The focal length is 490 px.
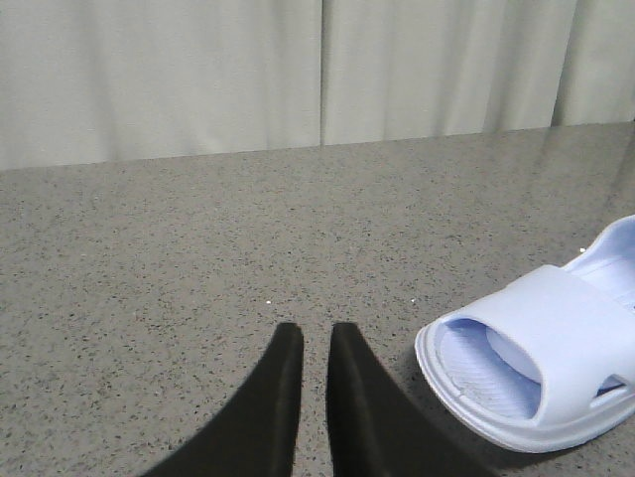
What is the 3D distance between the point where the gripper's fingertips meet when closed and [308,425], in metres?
0.174

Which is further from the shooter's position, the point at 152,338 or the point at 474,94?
the point at 474,94

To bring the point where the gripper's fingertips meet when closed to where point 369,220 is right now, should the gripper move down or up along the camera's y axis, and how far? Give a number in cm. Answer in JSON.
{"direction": "up", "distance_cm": 3.2}

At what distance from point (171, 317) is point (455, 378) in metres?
0.192

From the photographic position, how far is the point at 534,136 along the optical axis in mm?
708

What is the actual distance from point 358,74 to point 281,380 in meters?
0.569

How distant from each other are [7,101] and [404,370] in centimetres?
45.8

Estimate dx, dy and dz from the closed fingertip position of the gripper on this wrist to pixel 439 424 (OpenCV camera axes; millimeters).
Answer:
(69, 83, 162)

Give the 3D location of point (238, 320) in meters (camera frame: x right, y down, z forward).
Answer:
(-0.055, 0.071, 0.340)

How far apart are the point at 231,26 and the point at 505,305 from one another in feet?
1.357

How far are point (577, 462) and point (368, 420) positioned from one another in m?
0.246

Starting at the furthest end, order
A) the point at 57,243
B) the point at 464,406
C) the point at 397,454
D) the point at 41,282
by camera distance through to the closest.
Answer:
the point at 57,243 > the point at 41,282 > the point at 464,406 > the point at 397,454

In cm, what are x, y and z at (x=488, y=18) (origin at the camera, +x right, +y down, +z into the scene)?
(21.9, -25.7, 63.5)

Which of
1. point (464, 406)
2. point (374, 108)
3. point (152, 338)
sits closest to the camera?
point (464, 406)

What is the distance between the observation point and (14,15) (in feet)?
1.506

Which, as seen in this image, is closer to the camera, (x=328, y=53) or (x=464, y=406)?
(x=464, y=406)

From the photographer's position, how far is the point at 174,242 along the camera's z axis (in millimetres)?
420

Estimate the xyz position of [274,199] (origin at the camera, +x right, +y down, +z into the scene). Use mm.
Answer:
(-45, -20, 499)

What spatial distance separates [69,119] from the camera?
1.718 feet

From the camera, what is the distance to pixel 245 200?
494 millimetres

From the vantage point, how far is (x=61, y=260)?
38.8 centimetres

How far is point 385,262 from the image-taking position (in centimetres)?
41.0

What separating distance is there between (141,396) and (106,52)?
0.385 meters

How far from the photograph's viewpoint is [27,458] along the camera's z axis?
24.5 centimetres

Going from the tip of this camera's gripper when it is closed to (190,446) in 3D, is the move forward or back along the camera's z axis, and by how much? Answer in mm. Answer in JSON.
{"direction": "back", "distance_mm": 50}

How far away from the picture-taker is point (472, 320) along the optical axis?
0.311 metres
